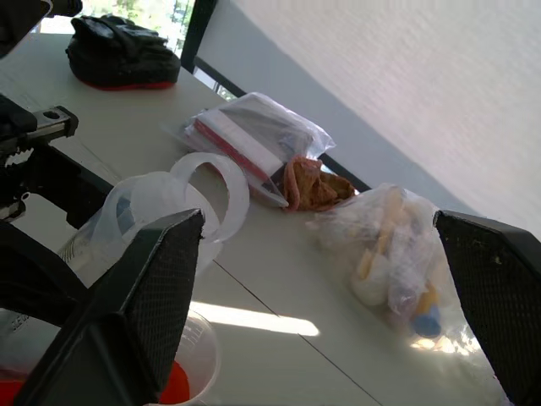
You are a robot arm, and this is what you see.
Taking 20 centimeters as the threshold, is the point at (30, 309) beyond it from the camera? no
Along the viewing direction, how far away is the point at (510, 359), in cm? The point at (510, 359) sits about 7.1 centimeters away.
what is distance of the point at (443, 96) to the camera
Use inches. Approximately 30.0 inches.
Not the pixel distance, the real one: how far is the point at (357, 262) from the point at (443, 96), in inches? Looks like 20.0 inches.
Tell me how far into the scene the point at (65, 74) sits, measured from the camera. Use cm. The depth is 63.5 centimeters.
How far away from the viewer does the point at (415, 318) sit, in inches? Maybe 17.7 inches.
